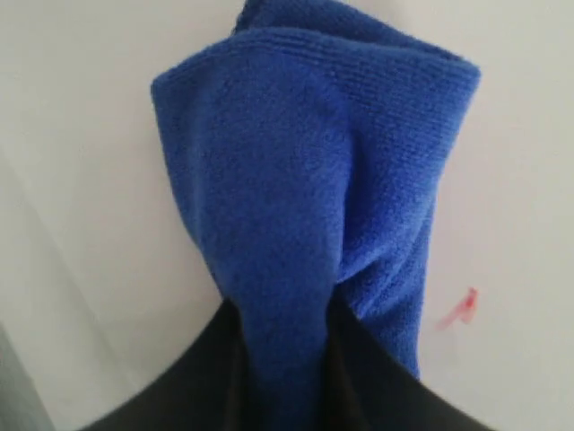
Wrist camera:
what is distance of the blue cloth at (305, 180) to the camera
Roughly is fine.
9 cm from the camera.
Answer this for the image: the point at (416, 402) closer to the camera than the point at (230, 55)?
yes
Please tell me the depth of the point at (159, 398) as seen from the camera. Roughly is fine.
Around 6 cm.
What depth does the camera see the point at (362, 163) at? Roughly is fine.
That's 10 cm.
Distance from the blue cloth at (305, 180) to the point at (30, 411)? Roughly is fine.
About 11 cm.
